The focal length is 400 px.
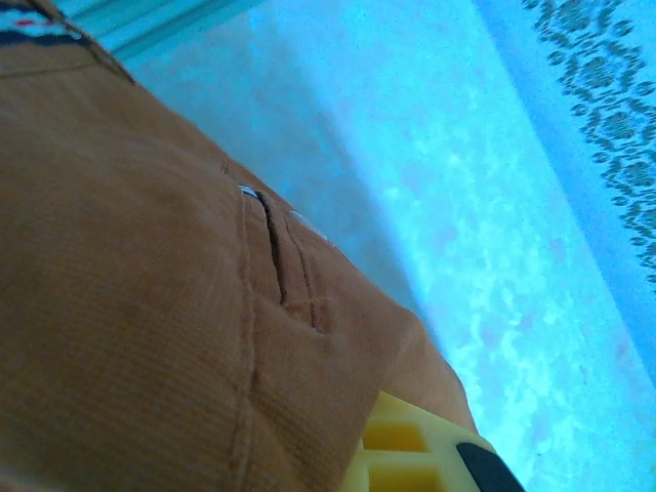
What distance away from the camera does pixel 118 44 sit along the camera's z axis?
243mm

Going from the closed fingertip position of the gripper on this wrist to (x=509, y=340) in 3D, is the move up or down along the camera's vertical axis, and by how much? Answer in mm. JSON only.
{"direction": "down", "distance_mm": 59}

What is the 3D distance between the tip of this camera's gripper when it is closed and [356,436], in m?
0.031

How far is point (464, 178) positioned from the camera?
38.6 cm

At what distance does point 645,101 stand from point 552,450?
1.212 ft

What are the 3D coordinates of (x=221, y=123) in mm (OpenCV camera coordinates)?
(-67, -85, 271)

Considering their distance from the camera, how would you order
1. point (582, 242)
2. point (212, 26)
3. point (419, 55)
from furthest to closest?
point (582, 242) > point (419, 55) > point (212, 26)

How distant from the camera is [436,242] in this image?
14.32 inches

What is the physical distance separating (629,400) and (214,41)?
2.110 ft

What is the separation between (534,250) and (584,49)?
20.0 centimetres

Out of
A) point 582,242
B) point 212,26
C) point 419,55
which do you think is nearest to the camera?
point 212,26

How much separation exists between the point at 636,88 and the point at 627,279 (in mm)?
244

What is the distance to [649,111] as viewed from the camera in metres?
0.376

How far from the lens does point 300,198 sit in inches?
11.72

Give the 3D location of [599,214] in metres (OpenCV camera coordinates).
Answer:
(0.326, -0.041, 0.469)

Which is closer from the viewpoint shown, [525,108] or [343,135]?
[343,135]

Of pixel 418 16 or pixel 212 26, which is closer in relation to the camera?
pixel 212 26

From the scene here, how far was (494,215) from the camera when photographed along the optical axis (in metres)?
0.405

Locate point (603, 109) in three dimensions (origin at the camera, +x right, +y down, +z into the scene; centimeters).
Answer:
(28.2, -14.0, 39.9)

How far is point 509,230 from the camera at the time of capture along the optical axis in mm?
416

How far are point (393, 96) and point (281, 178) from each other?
0.133m

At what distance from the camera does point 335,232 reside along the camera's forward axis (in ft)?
1.019

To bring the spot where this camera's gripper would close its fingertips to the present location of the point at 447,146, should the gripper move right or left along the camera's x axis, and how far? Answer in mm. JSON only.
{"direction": "right", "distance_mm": 117}

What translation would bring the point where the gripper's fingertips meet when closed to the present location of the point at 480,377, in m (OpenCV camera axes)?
(0.152, 0.089, 0.292)

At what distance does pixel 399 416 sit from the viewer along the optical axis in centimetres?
7.2

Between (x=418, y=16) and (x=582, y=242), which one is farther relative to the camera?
(x=582, y=242)

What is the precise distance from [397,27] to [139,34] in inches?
8.49
